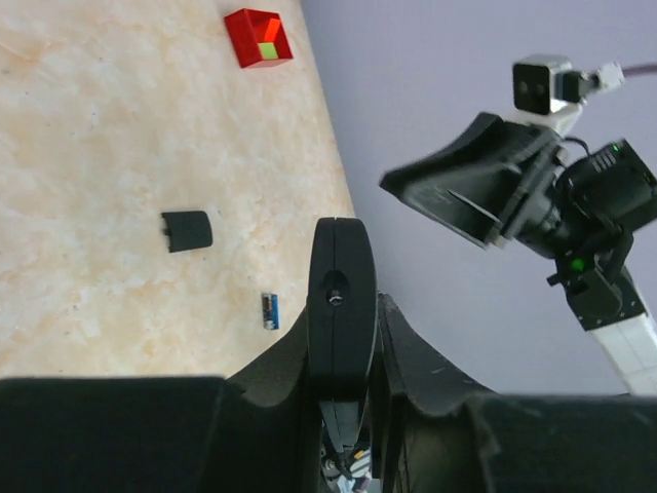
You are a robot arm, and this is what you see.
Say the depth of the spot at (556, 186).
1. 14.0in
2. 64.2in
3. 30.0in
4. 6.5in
1.
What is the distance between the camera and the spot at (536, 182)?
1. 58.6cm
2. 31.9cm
2.
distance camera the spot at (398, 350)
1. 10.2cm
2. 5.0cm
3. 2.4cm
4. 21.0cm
1.
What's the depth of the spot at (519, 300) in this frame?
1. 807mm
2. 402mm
1.
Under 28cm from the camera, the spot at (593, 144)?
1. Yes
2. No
2.
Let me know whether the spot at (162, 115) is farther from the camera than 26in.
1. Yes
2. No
2.
